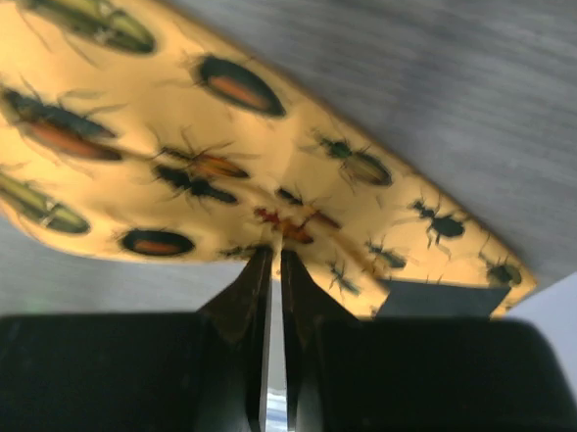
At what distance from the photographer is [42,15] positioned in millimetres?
79

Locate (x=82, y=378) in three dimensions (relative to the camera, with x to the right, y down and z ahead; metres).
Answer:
(-0.017, 0.014, 0.031)

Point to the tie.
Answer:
[214, 154]

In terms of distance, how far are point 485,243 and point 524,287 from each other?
3.3 cm

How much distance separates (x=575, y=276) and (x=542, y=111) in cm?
8.6

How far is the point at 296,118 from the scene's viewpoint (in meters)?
0.10

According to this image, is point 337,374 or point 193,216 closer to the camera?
point 337,374

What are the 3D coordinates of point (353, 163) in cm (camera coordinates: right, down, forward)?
(1.8, -1.5, 10.9)

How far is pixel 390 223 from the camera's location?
0.12 meters

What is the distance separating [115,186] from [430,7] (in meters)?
0.09

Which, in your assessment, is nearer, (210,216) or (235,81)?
(235,81)

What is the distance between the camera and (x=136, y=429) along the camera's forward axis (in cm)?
3.1

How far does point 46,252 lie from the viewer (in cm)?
17.0

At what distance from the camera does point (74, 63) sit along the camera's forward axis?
0.09 meters

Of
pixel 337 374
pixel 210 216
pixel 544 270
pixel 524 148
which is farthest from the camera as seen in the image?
pixel 544 270

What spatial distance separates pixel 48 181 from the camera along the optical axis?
0.10 m

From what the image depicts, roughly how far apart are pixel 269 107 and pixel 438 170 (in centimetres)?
5.2

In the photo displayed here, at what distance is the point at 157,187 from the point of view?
111mm
